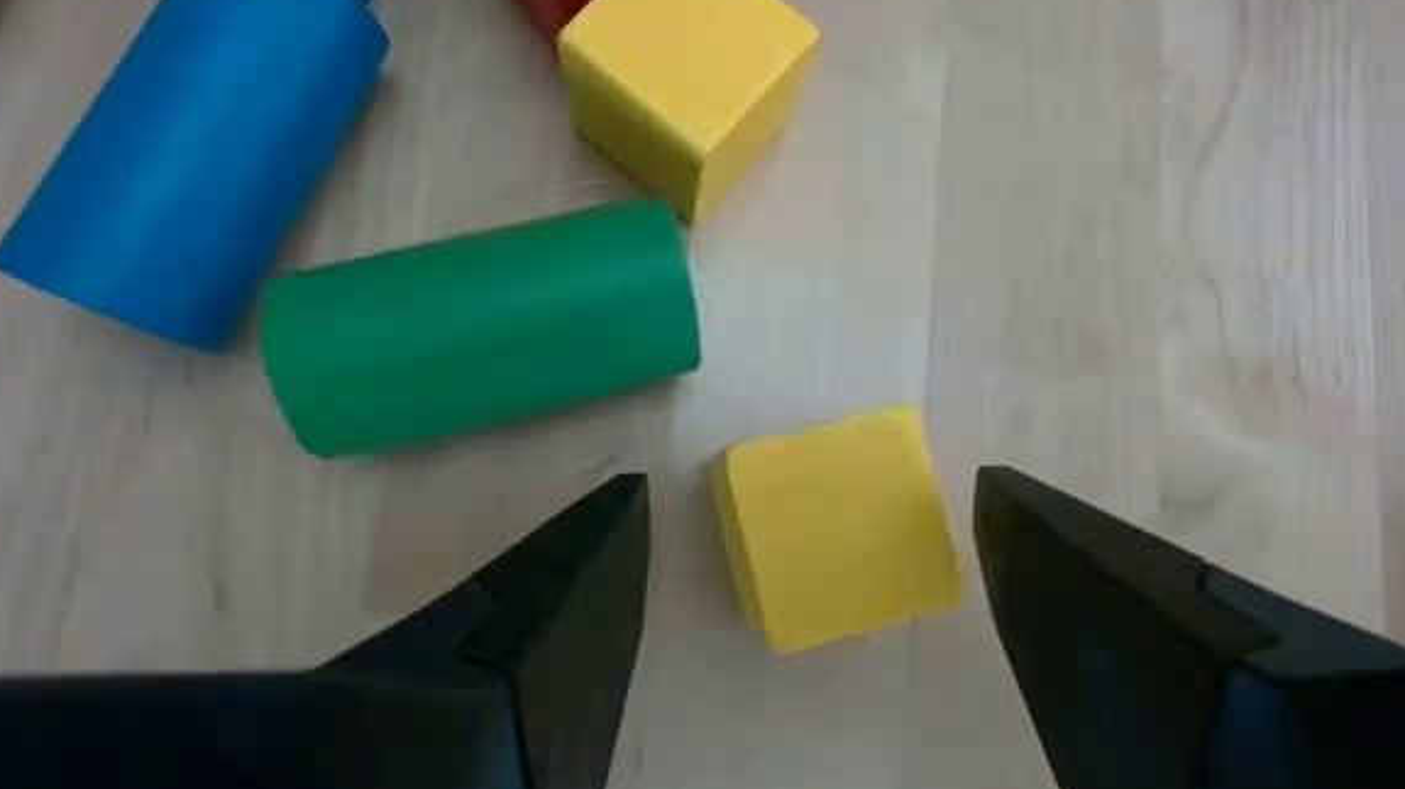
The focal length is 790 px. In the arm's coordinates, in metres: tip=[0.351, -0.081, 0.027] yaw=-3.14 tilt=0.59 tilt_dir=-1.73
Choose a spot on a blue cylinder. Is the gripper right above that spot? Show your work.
Blue cylinder: pixel (189, 135)
Spot straight below the gripper: (804, 505)
Offset right in the image ≈ -0.090 m
Offset up in the image ≈ 0.052 m
Image right, in the arm's axes = (cos(yaw), sin(yaw)) = (cos(-3.14), sin(-3.14)) = (-1.000, -0.002)
Image up, in the arm's axes = (-sin(yaw), cos(yaw)) = (0.002, -1.000)
Move = offset right * image right + offset up * image up = -0.090 * (-1.000, -0.002) + 0.052 * (0.002, -1.000) = (0.090, -0.052) m
New position = tip + move = (0.351, -0.081) + (0.090, -0.052) = (0.441, -0.133) m
Length of the move = sqrt(0.090^2 + (-0.052)^2) = 0.104 m
Lined up (within 0.02 m)? 0.104 >= 0.02, so no
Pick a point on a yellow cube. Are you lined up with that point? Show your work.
Yellow cube: pixel (836, 526)
Spot straight below the gripper: (804, 505)
Offset right in the image ≈ 0.004 m
Offset up in the image ≈ -0.003 m
Image right, in the arm's axes = (cos(yaw), sin(yaw)) = (cos(-3.14), sin(-3.14)) = (-1.000, -0.002)
Image up, in the arm's axes = (-sin(yaw), cos(yaw)) = (0.002, -1.000)
Move = offset right * image right + offset up * image up = 0.004 * (-1.000, -0.002) + (-0.003) * (0.002, -1.000) = (-0.004, 0.003) m
New position = tip + move = (0.351, -0.081) + (-0.004, 0.003) = (0.347, -0.078) m
Length of the move = sqrt((-0.004)^2 + 0.003^2) = 0.005 m
Lined up (within 0.02 m)? 0.005 < 0.02, so yes
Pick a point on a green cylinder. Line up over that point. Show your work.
Green cylinder: pixel (482, 326)
Spot straight below the gripper: (804, 505)
Offset right in the image ≈ -0.047 m
Offset up in the image ≈ 0.025 m
Image right, in the arm's axes = (cos(yaw), sin(yaw)) = (cos(-3.14), sin(-3.14)) = (-1.000, -0.002)
Image up, in the arm's axes = (-sin(yaw), cos(yaw)) = (0.002, -1.000)
Move = offset right * image right + offset up * image up = -0.047 * (-1.000, -0.002) + 0.025 * (0.002, -1.000) = (0.047, -0.025) m
New position = tip + move = (0.351, -0.081) + (0.047, -0.025) = (0.398, -0.106) m
Length of the move = sqrt(0.047^2 + (-0.025)^2) = 0.053 m
Lined up before the move (within 0.02 m)? 0.053 >= 0.02, so no
